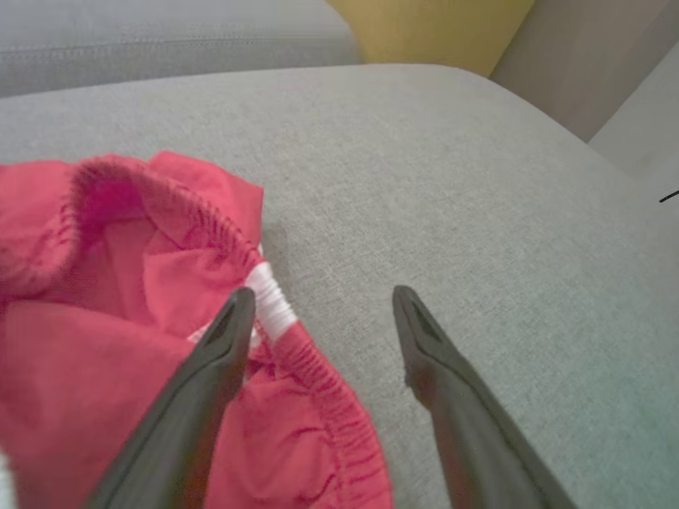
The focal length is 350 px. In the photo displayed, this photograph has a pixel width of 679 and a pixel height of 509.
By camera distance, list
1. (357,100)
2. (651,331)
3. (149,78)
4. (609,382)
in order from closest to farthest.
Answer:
(609,382) → (651,331) → (357,100) → (149,78)

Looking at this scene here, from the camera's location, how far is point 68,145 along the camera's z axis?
0.574ft

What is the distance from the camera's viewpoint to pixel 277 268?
16.1 centimetres

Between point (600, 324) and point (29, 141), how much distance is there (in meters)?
0.35

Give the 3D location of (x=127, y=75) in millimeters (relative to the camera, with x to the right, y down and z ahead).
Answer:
(-232, -197, 369)

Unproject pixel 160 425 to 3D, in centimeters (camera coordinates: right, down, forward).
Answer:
(-3.3, 3.2, 6.0)

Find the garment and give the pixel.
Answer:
(47, 331)

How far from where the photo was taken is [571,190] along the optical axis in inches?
12.45

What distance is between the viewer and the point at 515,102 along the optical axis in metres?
0.43

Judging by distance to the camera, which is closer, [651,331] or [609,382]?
[609,382]

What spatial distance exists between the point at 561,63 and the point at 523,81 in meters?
0.07

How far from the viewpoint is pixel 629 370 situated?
0.678 ft

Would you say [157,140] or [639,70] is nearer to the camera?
[157,140]

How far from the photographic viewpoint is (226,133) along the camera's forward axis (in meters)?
0.21

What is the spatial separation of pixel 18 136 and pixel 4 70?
22.7 centimetres

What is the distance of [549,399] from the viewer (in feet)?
0.56

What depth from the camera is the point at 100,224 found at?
0.456 feet

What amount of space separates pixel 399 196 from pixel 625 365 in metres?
0.17
